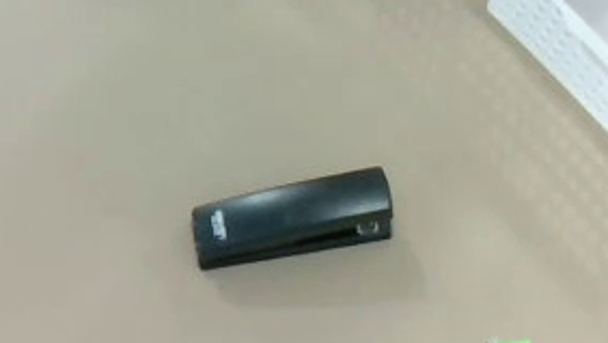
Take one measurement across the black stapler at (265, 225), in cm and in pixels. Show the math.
Physical size ≈ 11.3 cm
Edge pixels: (194, 240), (391, 200)
Size in pixels = sqrt((391 - 194)^2 + (240 - 200)^2) = 201 px
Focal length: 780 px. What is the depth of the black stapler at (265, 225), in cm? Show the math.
Depth = focal length * physical size / size in pixels = 780 * 11.3 / 201 = 43.9 cm
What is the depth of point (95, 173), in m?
0.495
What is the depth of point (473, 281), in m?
0.462
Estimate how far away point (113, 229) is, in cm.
48.1
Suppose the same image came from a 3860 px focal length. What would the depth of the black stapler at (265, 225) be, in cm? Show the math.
Depth = focal length * physical size / size in pixels = 3860 * 11.3 / 201 = 217.0 cm
